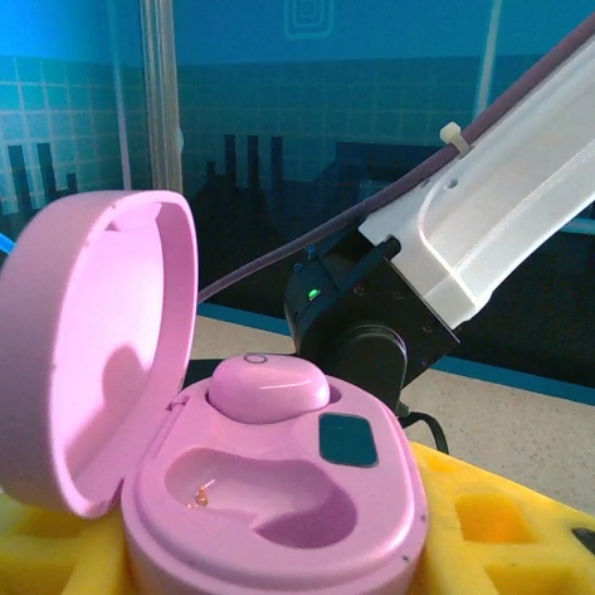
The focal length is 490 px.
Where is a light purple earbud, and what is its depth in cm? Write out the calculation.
Location: (257, 388)
Opposite edges: (209, 388), (328, 388)
Span in the image = 328 - 209 = 119 px
True span ≈ 2.3 cm
Depth = focal length × true span / span in the image = 490 × 2.3 / 119 = 9.5 cm
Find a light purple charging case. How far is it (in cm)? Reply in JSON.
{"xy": [234, 507], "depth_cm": 7.1}
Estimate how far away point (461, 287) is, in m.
0.215
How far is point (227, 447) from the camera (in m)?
0.078
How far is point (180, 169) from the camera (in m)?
0.858
